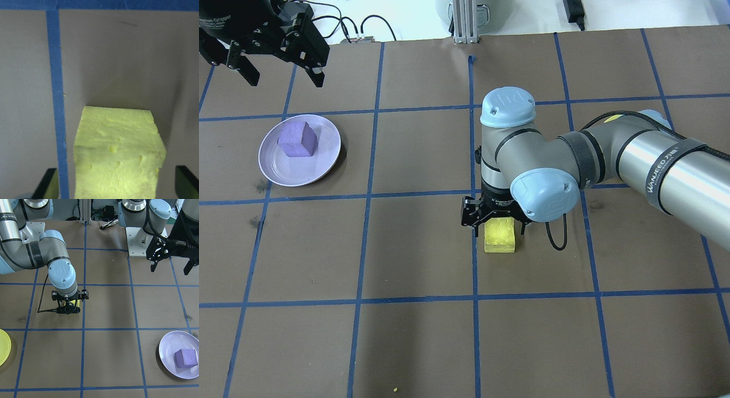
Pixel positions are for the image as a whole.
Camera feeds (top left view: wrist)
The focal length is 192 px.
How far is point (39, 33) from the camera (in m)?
0.153
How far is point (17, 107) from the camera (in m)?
0.180
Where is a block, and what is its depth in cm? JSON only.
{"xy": [118, 157], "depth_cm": 12.6}
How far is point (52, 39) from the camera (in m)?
0.155
